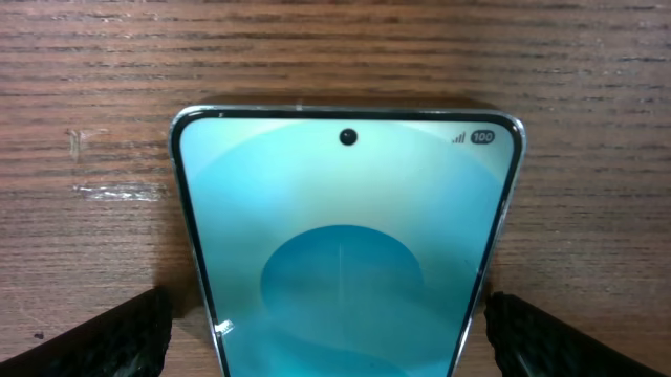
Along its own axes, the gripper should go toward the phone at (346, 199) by 0.1 inches to the right and 1.5 inches up.
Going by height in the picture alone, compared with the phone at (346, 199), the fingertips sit lower.
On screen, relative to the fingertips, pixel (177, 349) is lower.
